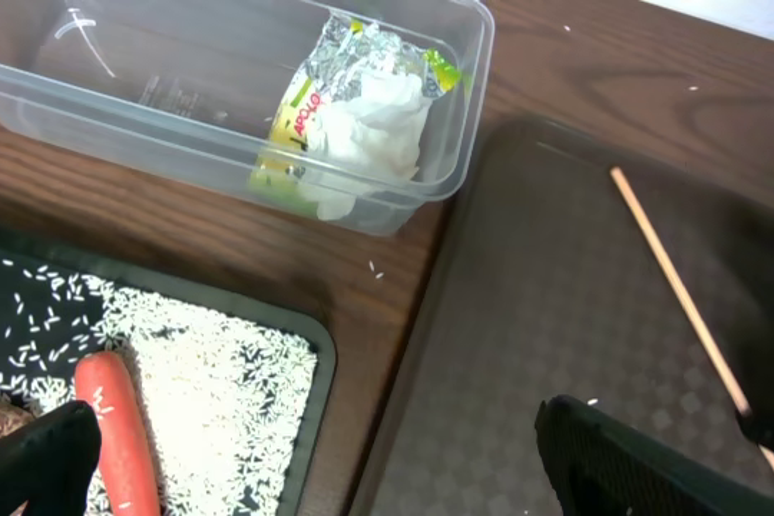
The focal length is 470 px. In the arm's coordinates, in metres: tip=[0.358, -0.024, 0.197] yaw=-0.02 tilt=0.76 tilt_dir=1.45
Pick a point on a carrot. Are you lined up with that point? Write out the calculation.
Carrot: at (105, 389)
Going straight down, the gripper lands at: (283, 409)
Error right in the picture ≈ -0.099 m
Error up in the picture ≈ 0.010 m
Picture right, in the arm's axes = (cos(yaw), sin(yaw)) = (cos(-0.02), sin(-0.02)) = (1.000, -0.020)
Picture up, in the arm's axes = (-sin(yaw), cos(yaw)) = (0.020, 1.000)
Move = error right × picture right + error up × picture up = -0.099 × (1.000, -0.020) + 0.010 × (0.020, 1.000) = (-0.099, 0.012) m
Target = tip + move = (0.358, -0.024) + (-0.099, 0.012) = (0.259, -0.012) m
Length of the move = √((-0.099)² + 0.012²) = 0.100 m
Lined up (within 0.02 m)? 0.100 ≥ 0.02, so no
